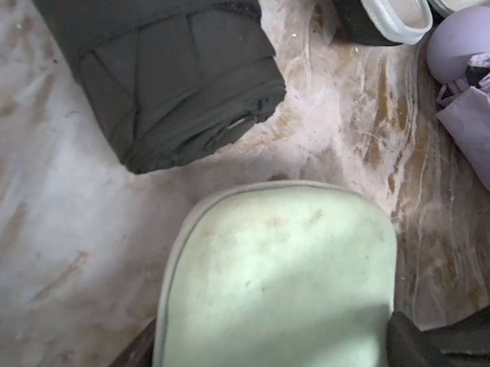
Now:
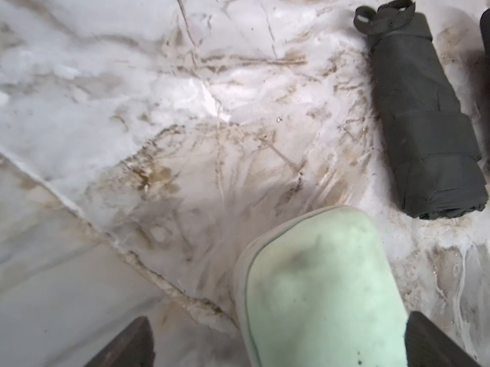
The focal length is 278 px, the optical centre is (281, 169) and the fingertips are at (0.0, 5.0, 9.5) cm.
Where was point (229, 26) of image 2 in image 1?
out of view
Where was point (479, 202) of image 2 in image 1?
[253, 100]
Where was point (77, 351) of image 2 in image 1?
out of view
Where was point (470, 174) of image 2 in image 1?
[215, 49]
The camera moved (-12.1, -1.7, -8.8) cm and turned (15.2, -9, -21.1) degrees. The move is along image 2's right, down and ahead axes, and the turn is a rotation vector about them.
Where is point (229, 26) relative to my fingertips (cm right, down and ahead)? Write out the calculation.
Match in image 1: out of view, so can't triangulate
Depth by eye ≈ 19.5 cm
Right of the camera ≈ -3.6 cm
Down from the camera ≈ -9.4 cm
Offset = (right, down, depth) - fingertips = (-3.6, -9.4, 19.5) - (0.0, 5.0, 9.5) = (-3.6, -14.4, 10.0) cm
Between the fingers? no
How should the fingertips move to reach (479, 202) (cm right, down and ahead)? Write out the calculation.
Match in image 1: (253, 100)
Lens distortion: small
With the camera's turn undone = (253, 100) rotated by (-15.2, 9, 21.1) degrees = (309, 176)
Disparity in x = 309 - 479 = -170 px
Pixels from centre = 309 - 281 = 28 px
Depth = (focal length * move right - pixels from centre * move ahead) / disparity = (278 * (-12.1) - 28 * (-8.8)) / (-170) = (-3363.8 - (-246.4)) / (-170) = -3117.4 / (-170) = 18.3 cm
Right of the camera ≈ 13.1 cm
Down from the camera ≈ 2.0 cm
Offset = (right, down, depth) - fingertips = (13.1, 2.0, 18.3) - (0.0, 5.0, 9.5) = (13.1, -3.0, 8.8) cm
Between the fingers? no
